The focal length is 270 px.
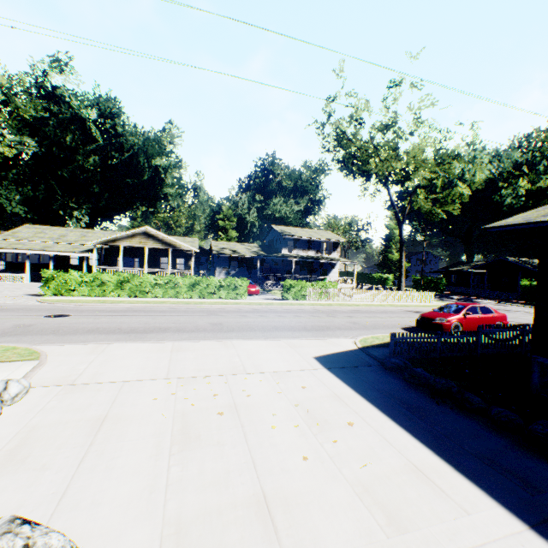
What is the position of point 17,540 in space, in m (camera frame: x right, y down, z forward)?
(-1.70, 1.77, 1.82)

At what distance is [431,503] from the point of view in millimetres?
3689

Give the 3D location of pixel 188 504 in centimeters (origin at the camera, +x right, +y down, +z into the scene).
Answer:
(-108, 292, 347)

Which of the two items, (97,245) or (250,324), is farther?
(97,245)

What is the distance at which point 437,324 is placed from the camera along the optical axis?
13766 millimetres

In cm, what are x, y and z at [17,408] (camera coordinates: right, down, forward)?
(-505, 266, 539)

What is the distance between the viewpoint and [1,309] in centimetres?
1454

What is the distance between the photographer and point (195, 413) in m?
5.59

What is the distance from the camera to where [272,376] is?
7.70 metres

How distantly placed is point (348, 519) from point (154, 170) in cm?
6742

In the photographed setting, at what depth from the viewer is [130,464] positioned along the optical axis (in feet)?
13.4

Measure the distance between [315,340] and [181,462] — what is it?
8212mm

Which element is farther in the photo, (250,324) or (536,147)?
(536,147)

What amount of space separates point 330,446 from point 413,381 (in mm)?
4095

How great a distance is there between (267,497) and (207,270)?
5856 centimetres

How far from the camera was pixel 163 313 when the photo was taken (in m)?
15.9

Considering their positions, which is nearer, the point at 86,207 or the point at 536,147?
the point at 86,207

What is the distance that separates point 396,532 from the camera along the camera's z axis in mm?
3258

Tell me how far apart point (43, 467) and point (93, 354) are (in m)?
5.04

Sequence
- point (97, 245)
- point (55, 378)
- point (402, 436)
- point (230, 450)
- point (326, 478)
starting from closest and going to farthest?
point (326, 478)
point (230, 450)
point (402, 436)
point (55, 378)
point (97, 245)

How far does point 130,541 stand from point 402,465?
3886 mm

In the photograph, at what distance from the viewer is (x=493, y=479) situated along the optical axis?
4.21 m

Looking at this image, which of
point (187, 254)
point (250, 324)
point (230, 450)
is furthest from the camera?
point (187, 254)
